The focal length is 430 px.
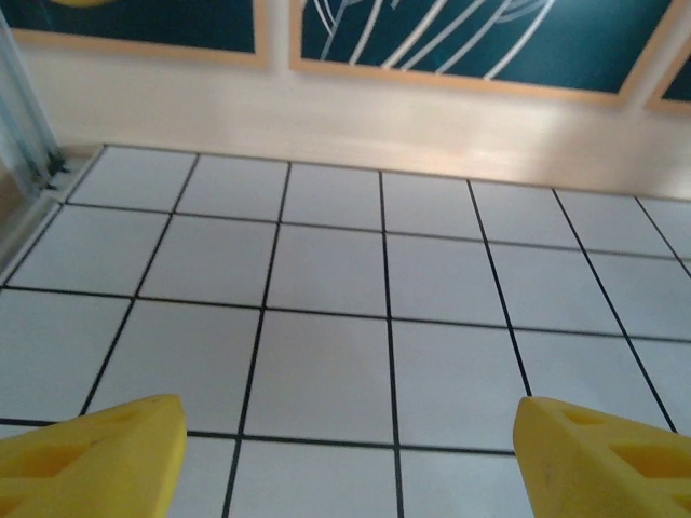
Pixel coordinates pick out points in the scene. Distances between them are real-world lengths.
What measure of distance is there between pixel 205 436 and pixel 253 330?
82mm

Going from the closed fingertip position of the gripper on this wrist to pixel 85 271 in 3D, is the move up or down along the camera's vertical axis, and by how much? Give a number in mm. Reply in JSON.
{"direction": "up", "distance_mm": 26}

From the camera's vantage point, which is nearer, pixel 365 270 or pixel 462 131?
pixel 365 270

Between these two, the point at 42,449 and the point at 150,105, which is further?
the point at 150,105

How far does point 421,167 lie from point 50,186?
391mm

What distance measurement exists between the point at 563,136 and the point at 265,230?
324 millimetres

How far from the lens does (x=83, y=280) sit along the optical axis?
33.7 centimetres

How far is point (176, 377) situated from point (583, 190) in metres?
0.47

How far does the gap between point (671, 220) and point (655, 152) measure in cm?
7.7

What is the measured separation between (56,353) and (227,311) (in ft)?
0.39

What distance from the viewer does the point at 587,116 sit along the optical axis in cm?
42.8

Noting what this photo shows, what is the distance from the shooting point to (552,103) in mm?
420

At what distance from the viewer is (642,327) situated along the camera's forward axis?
36.0cm

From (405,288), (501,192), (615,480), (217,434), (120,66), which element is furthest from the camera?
(501,192)

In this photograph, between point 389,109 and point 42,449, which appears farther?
point 389,109

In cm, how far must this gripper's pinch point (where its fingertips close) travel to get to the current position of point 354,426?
20.0

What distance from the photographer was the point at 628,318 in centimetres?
36.5

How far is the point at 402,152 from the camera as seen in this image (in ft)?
1.52

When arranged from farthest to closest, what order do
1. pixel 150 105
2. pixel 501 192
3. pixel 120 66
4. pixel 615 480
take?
pixel 501 192, pixel 150 105, pixel 120 66, pixel 615 480

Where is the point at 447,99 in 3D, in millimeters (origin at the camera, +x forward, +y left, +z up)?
(420, -103, 160)

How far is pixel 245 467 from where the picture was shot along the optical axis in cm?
25.5

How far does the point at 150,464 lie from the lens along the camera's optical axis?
7.9cm

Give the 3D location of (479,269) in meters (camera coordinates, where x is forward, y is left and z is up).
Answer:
(0.388, -0.124, -0.007)

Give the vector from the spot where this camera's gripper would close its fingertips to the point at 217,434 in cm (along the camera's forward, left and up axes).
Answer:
(17.4, 8.1, -7.5)

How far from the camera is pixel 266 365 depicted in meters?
0.30

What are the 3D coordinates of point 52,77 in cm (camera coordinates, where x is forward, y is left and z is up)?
(40.9, 28.2, 17.8)

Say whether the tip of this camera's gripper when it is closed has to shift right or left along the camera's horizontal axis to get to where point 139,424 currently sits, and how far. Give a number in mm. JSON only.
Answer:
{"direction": "left", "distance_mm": 38}
